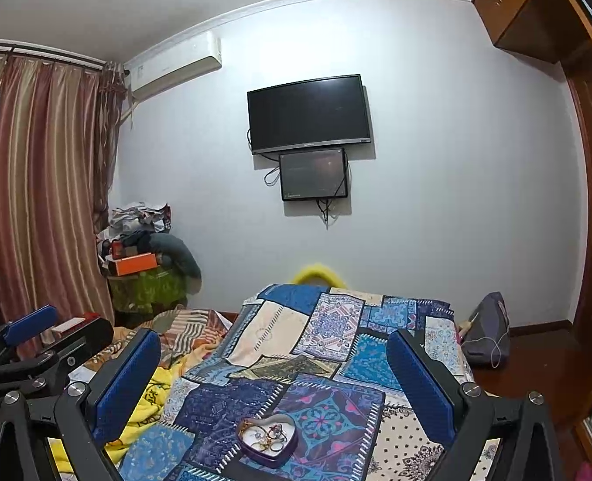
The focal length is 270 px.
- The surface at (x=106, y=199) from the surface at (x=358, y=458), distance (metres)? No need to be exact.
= 2.45
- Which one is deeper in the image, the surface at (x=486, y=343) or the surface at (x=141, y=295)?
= surface at (x=141, y=295)
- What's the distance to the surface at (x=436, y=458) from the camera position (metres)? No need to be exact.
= 0.27
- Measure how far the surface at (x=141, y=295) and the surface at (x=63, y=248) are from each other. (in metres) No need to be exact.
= 0.72
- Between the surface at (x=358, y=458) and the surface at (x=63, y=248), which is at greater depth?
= surface at (x=63, y=248)
